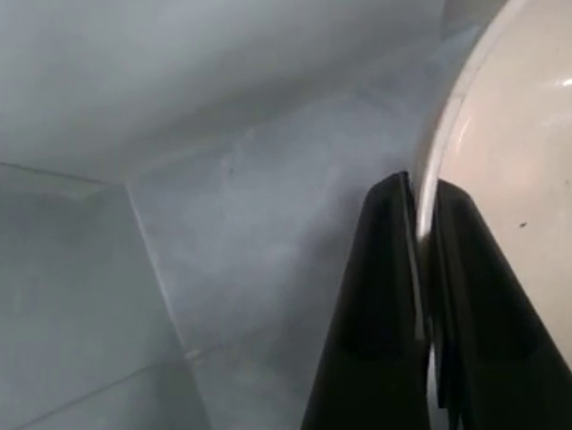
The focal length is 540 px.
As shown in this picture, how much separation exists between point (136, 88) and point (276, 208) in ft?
1.00

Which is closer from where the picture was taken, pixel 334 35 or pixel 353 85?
pixel 334 35

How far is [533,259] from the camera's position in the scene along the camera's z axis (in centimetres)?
15.5

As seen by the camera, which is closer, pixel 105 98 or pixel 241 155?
pixel 105 98

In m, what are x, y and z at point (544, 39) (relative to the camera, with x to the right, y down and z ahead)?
(0.067, -0.046, 0.131)

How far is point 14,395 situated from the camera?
1.472 ft

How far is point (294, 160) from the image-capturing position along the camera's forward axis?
2.265 feet

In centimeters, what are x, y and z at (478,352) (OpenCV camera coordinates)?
(2.7, 1.9, 7.2)

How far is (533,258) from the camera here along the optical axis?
0.510 ft

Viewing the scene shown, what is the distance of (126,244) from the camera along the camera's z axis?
2.266 feet

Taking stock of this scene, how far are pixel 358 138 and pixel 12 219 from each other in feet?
1.24

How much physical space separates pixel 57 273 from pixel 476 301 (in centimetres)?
52.6

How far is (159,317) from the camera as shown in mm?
706

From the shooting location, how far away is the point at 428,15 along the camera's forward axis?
1.611ft

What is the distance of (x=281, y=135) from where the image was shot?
69.3 cm

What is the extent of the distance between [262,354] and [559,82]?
620 mm

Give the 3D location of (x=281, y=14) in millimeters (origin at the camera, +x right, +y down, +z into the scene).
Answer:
(-2, -138, 380)

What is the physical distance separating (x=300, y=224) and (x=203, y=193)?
5.12 inches

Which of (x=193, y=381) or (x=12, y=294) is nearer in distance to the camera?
(x=12, y=294)

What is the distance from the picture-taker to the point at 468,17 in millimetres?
584

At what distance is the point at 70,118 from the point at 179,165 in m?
0.28
